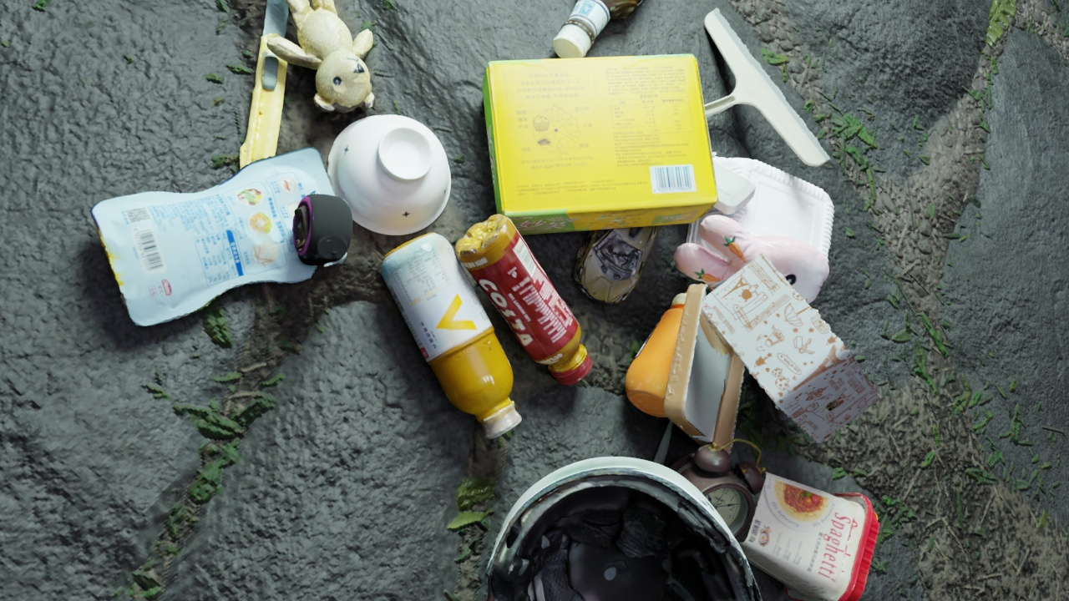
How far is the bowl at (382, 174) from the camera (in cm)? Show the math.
Endpoints: (327, 174), (450, 174)
Real span ≈ 11.2 cm
Apparent span = 450 - 327 = 123 px
Focal length ≈ 770 px
Depth = focal length * real span / apparent span = 770 * 11.2 / 123 = 70.1 cm
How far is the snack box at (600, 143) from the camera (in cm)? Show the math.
Endpoints: (488, 143), (710, 143)
Real span ≈ 21.7 cm
Apparent span = 710 - 488 = 222 px
Depth = focal length * real span / apparent span = 770 * 21.7 / 222 = 75.3 cm
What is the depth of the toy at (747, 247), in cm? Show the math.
Endpoints: (679, 245), (819, 292)
Real span ≈ 15.6 cm
Apparent span = sqrt((819 - 679)^2 + (292 - 245)^2) = 148 px
Depth = focal length * real span / apparent span = 770 * 15.6 / 148 = 81.2 cm
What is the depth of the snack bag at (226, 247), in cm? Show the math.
Endpoints: (106, 256), (333, 191)
Real span ≈ 19.8 cm
Apparent span = sqrt((333 - 106)^2 + (256 - 191)^2) = 236 px
Depth = focal length * real span / apparent span = 770 * 19.8 / 236 = 64.6 cm
